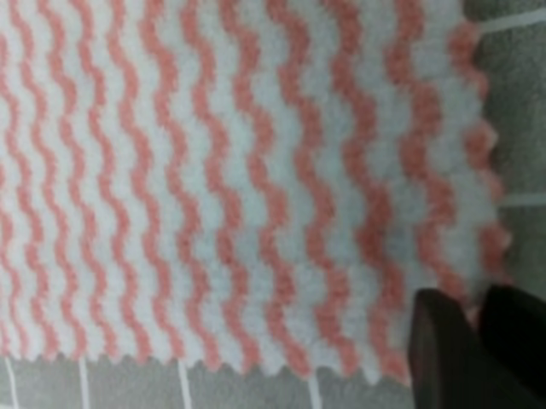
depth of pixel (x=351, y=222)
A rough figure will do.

14 centimetres

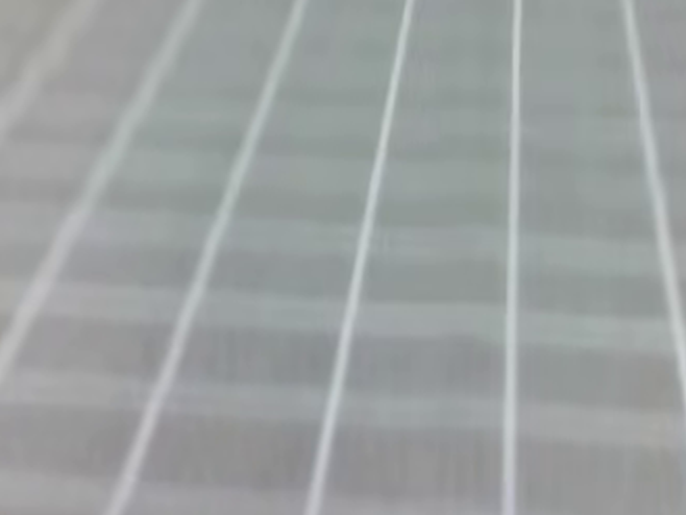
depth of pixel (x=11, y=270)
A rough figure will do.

39 centimetres

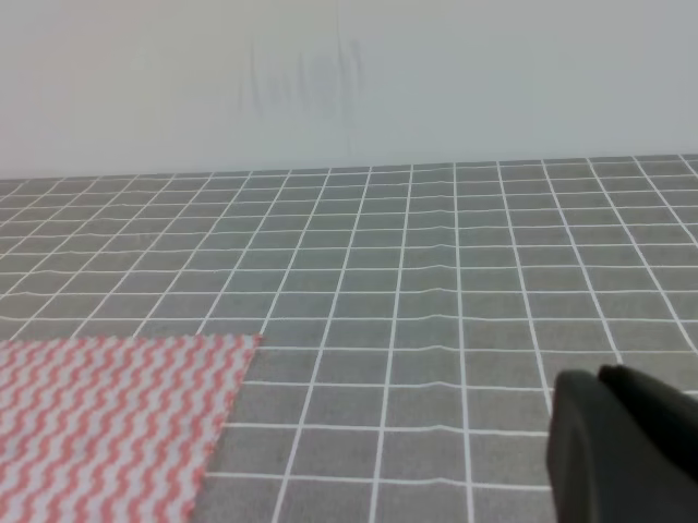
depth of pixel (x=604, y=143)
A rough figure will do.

73 centimetres

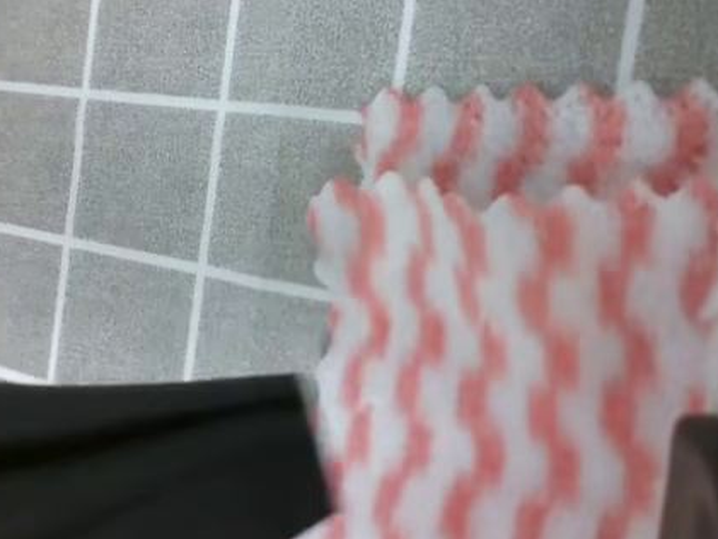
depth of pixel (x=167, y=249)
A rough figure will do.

25 centimetres

